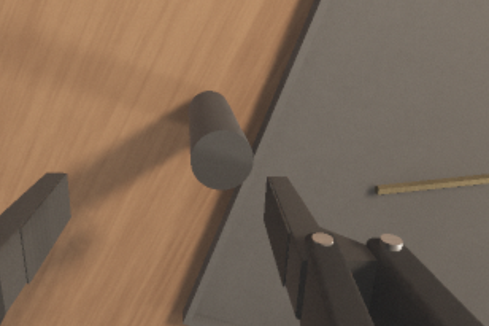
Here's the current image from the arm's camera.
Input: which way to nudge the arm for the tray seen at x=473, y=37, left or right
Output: right
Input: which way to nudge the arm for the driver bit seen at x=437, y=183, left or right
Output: right
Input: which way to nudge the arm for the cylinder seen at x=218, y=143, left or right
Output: right
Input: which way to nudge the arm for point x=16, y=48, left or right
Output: left
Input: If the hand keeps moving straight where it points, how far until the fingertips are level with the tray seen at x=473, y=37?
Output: 7.5 centimeters
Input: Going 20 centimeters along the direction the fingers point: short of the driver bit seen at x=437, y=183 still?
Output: no
